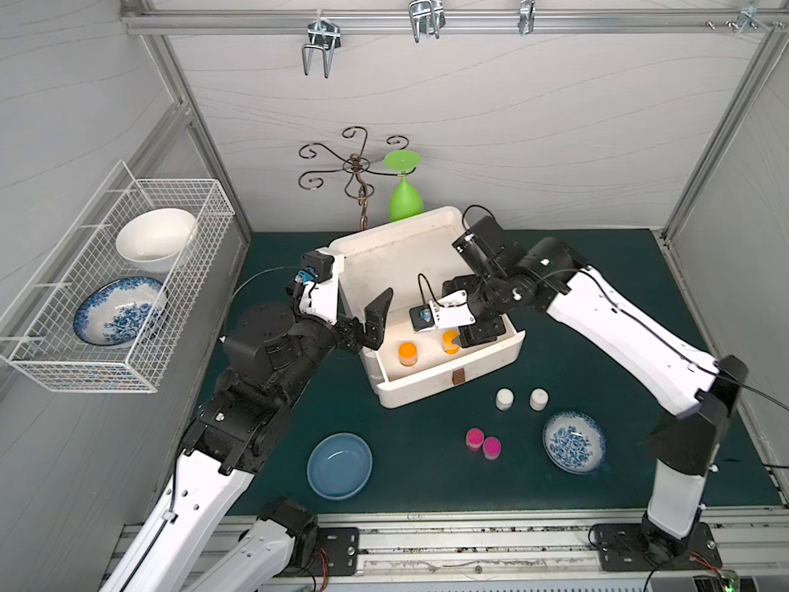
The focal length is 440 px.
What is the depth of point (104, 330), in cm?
63.9
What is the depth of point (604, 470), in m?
0.83
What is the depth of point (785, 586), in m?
0.72
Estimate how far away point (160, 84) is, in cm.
90.5
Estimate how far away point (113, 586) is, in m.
0.39
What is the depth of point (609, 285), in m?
0.52
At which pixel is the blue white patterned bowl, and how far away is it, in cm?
(575, 444), 86.0 cm
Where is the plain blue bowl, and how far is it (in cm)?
(342, 463), 80.6 cm
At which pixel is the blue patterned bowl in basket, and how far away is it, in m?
(112, 313), 0.655 m
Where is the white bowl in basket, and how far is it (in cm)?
(150, 239), 73.4 cm
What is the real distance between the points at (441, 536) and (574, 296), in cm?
53.0
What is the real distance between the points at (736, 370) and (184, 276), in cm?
73.3
